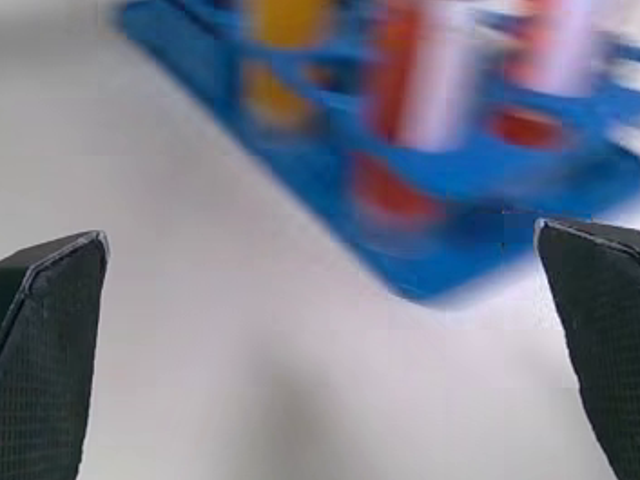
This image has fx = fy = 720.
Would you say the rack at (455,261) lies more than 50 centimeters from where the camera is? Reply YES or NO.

NO.

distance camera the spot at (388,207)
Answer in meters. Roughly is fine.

0.22

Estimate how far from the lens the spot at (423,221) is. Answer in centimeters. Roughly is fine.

23

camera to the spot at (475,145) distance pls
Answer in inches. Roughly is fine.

8

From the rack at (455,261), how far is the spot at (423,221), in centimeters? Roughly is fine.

2

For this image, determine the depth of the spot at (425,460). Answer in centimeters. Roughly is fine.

18

